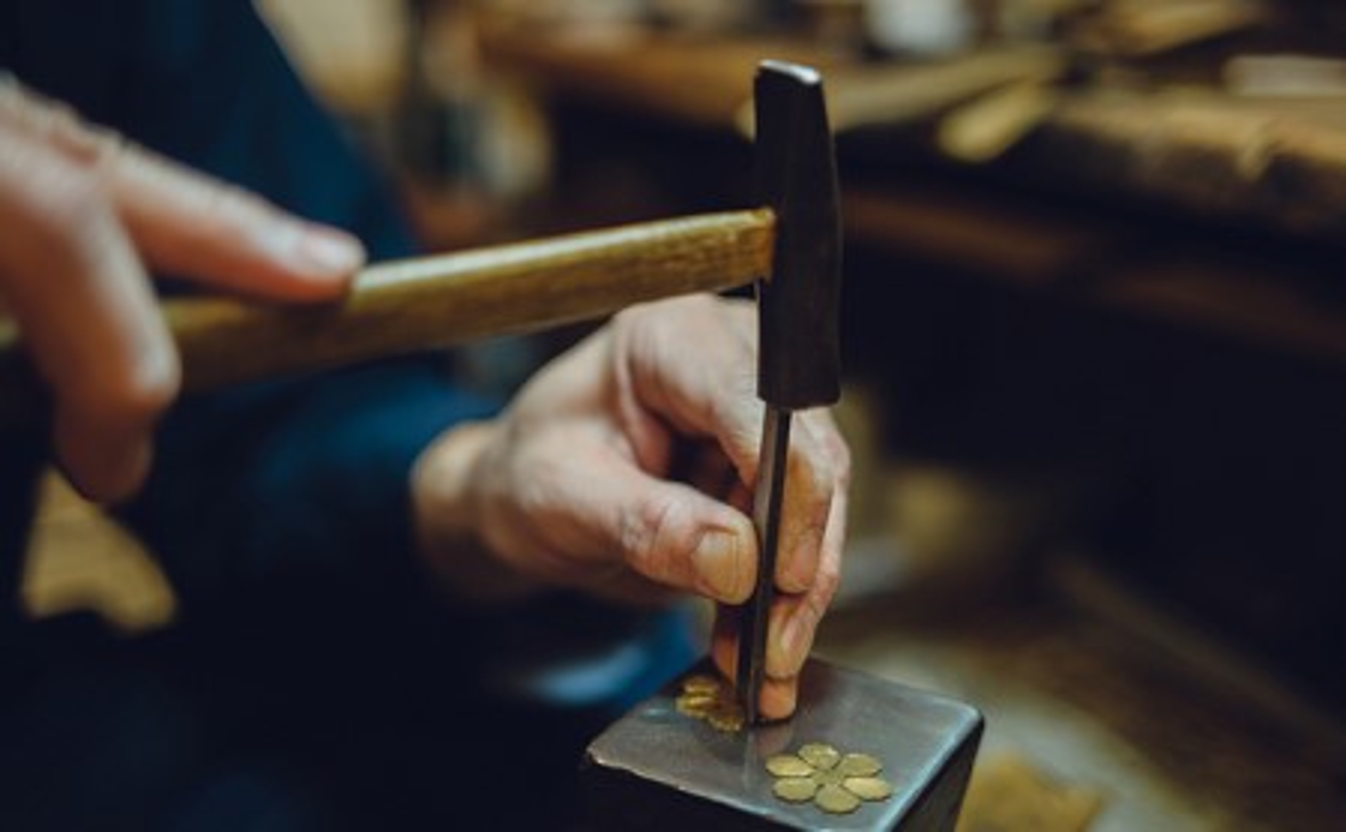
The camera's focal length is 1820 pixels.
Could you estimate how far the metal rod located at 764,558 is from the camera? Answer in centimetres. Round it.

52 cm

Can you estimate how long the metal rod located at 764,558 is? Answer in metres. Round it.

0.09 m

